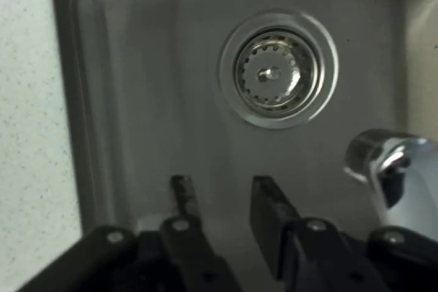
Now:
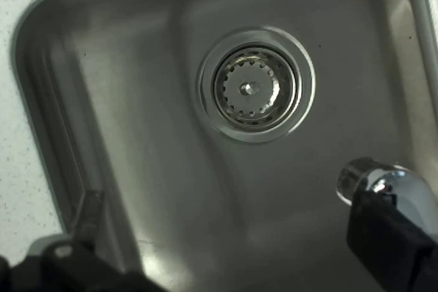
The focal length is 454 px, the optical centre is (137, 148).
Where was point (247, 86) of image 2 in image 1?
[267, 71]
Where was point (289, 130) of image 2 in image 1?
[304, 121]
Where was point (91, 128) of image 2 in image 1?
[105, 86]
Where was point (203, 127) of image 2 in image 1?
[219, 105]
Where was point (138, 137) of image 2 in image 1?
[151, 103]
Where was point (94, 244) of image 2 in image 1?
on the gripper
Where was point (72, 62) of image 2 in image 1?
[98, 12]
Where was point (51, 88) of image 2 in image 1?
[72, 35]
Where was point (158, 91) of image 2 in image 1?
[180, 59]
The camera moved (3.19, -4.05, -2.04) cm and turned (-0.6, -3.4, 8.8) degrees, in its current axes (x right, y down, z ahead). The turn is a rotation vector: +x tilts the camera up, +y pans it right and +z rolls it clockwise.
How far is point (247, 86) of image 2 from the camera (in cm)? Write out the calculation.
Same point in image 1: (267, 71)
Lens distortion: small
With the camera's turn undone = (267, 71) rotated by (0.6, 3.4, -8.8) degrees = (283, 43)
Disparity in y = 43 - 86 = -43 px
Pixels from centre = 43 - 148 = -105 px
Depth = (focal length * move down - pixels from centre * move ahead) / disparity = (454 * (-4.05) - (-105) * (-2.04)) / (-43) = (-1838.7 - 214.2) / (-43) = -2052.9 / (-43) = 47.7 cm
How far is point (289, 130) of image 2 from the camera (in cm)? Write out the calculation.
Same point in image 1: (304, 121)
Lens distortion: small
With the camera's turn undone = (304, 121) rotated by (0.6, 3.4, -8.8) degrees = (329, 88)
Disparity in y = 88 - 130 = -42 px
Pixels from centre = 88 - 148 = -60 px
Depth = (focal length * move down - pixels from centre * move ahead) / disparity = (454 * (-4.05) - (-60) * (-2.04)) / (-42) = (-1838.7 - 122.4) / (-42) = -1961.1 / (-42) = 46.7 cm
